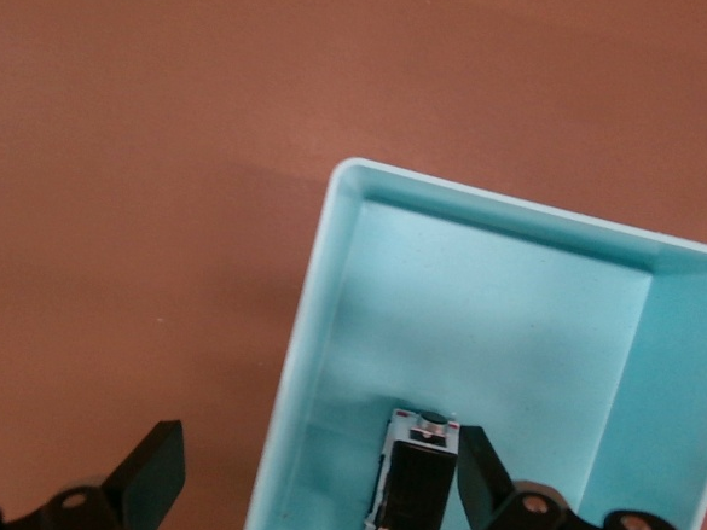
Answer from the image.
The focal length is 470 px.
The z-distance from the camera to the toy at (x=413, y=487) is 311 mm.
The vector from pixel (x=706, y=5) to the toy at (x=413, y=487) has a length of 391 mm.
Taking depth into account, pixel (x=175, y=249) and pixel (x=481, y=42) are 279 mm apart.
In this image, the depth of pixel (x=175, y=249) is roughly 368 mm.
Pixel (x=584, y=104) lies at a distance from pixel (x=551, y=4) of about 76 mm.
